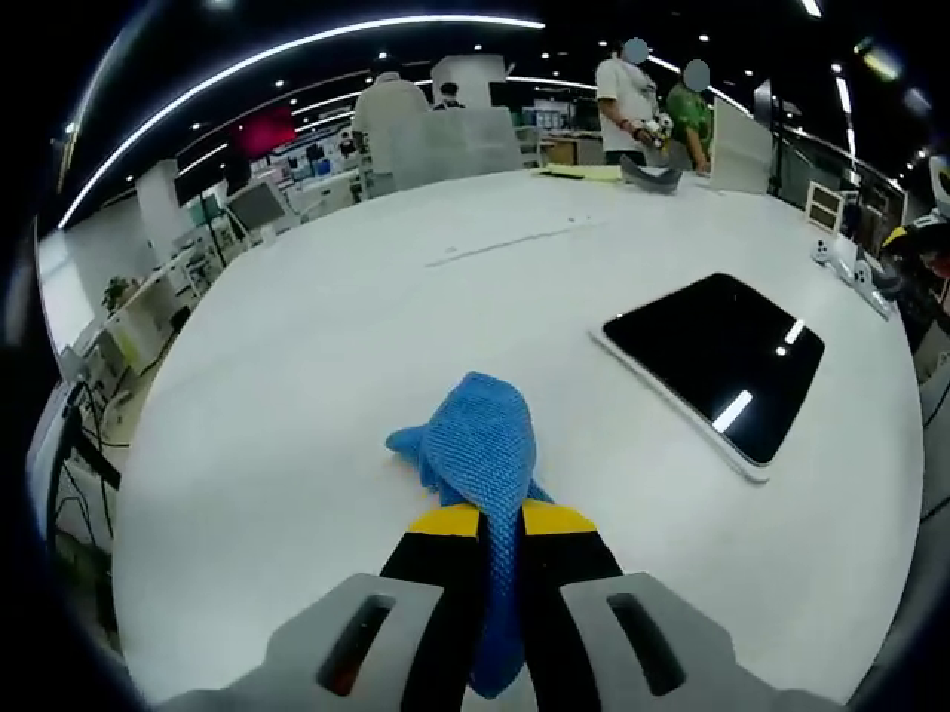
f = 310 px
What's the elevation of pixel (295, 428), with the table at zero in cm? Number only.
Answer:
0.0
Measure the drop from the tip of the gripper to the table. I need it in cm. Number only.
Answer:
2.8
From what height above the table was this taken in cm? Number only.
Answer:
14.8
